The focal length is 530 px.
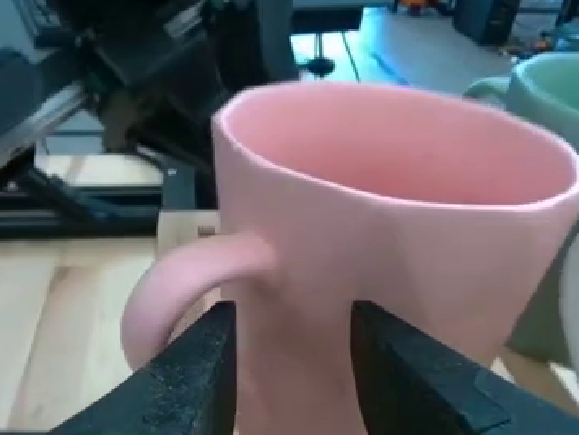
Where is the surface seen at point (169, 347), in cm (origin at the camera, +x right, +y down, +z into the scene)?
(-1.9, 2.0, 8.0)

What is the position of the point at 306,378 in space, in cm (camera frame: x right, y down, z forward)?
(0.4, 3.8, 12.4)

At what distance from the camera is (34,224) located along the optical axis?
51.5 centimetres

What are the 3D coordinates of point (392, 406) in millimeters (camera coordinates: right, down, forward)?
(16, 30, 85)

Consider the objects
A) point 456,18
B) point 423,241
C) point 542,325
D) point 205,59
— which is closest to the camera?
point 423,241

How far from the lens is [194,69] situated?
6.77 inches

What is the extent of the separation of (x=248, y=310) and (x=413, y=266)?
0.042 meters

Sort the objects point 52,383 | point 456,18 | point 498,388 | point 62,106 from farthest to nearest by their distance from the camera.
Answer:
point 456,18 → point 52,383 → point 62,106 → point 498,388

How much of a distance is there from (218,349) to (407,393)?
29 millimetres

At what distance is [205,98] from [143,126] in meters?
0.024

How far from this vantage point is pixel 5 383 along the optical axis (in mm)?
375

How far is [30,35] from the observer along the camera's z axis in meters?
0.832

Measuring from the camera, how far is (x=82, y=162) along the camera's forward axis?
65.1cm

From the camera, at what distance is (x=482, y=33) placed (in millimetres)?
4068

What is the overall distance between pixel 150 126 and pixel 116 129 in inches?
0.48

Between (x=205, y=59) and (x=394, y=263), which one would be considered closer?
(x=394, y=263)

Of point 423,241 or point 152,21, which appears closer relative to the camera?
point 423,241

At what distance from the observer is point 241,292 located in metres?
0.122

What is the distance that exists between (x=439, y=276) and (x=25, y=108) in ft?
0.375

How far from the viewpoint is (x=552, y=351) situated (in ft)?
0.697

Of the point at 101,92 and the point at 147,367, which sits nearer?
the point at 147,367

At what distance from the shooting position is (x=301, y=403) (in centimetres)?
13.0

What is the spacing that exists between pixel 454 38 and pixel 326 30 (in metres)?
3.661
